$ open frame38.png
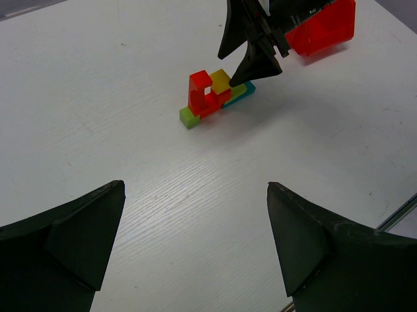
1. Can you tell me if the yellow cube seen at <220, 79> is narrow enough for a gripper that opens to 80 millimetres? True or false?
true
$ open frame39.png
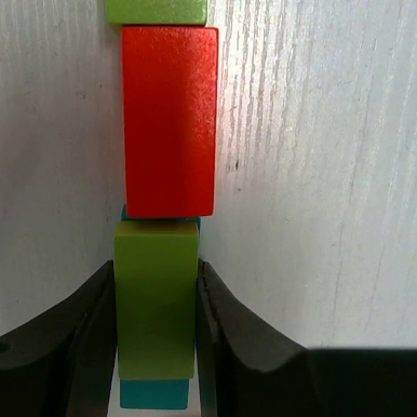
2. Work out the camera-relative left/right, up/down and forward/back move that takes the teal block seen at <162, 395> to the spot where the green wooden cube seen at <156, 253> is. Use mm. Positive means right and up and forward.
[-1, +52, -26]
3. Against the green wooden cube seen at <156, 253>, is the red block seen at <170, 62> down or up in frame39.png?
up
